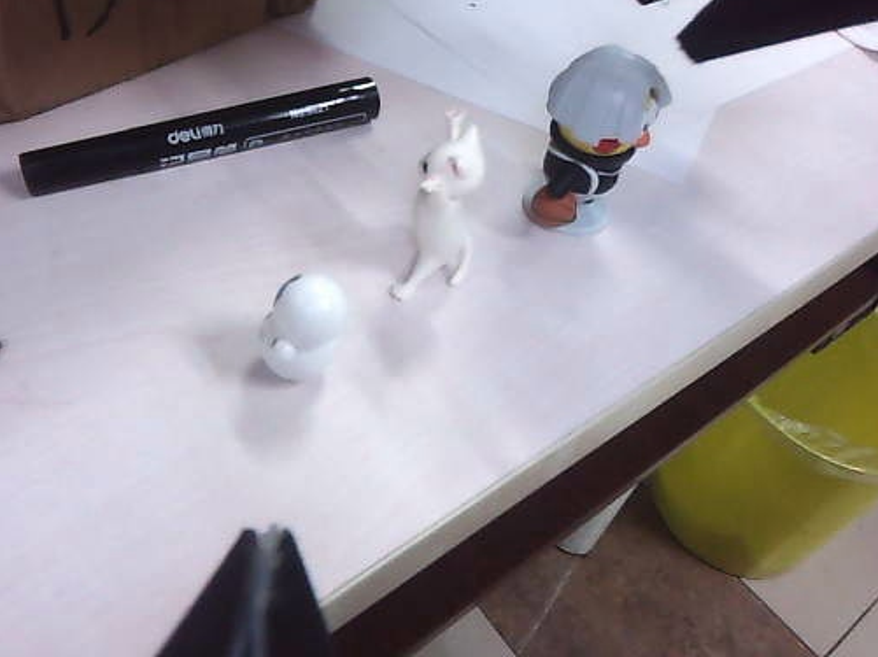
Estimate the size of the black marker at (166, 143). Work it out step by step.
Real size ≈ 13.7 cm
Edge pixels: (24, 175), (377, 98)
Apparent size = √((377 − 24)² + (175 − 98)²) = 361 px
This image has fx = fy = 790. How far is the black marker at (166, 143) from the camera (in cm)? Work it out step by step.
Distance = focal length × real size / apparent size = 790 × 13.7 / 361 = 30.0 cm
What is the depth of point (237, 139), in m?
0.304
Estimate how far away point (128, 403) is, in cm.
22.3
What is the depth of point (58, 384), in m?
0.225
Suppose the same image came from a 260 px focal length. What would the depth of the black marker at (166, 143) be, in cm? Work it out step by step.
Distance = focal length × real size / apparent size = 260 × 13.7 / 361 = 9.9 cm
